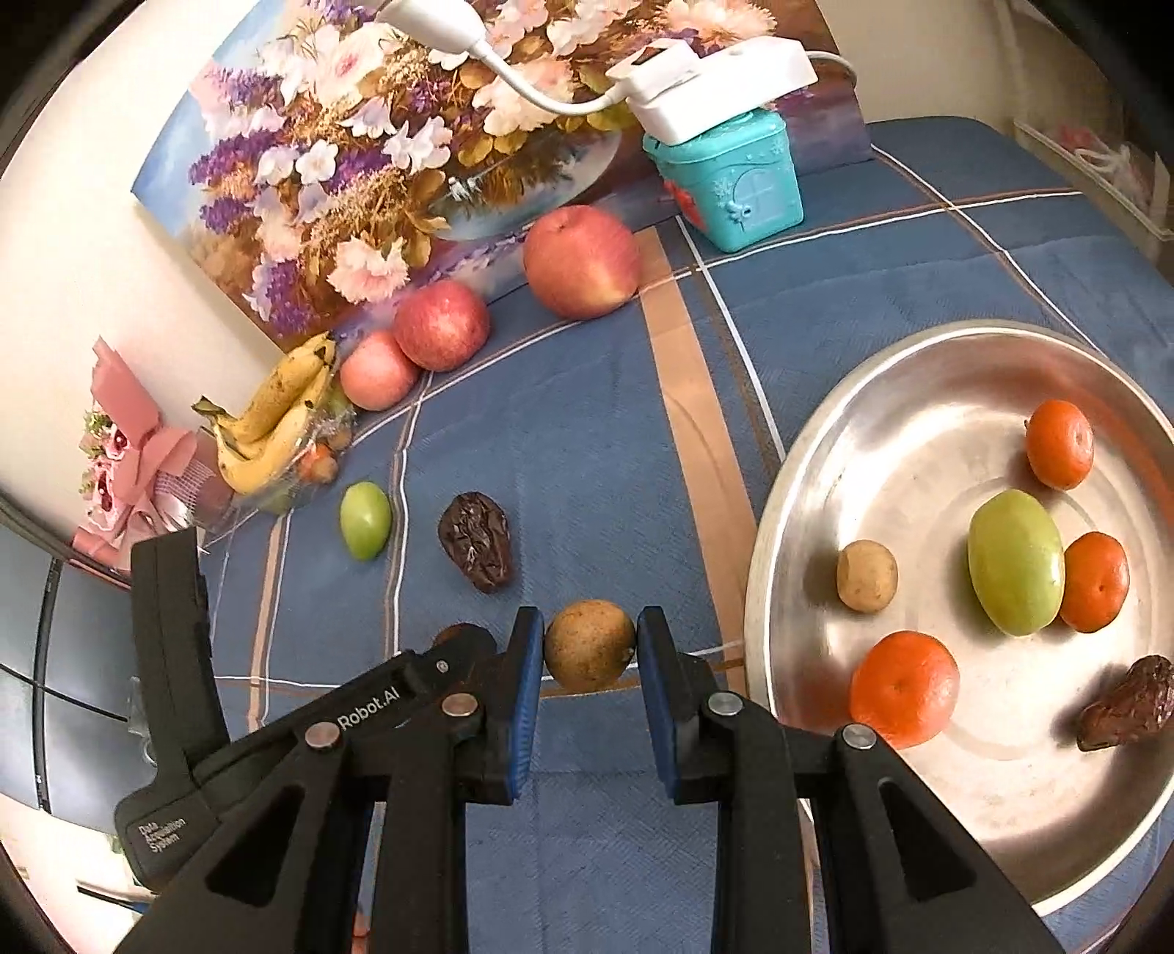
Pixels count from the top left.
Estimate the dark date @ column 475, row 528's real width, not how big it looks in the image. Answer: About 1.4in
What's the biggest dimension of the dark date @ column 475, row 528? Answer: About 2.0in
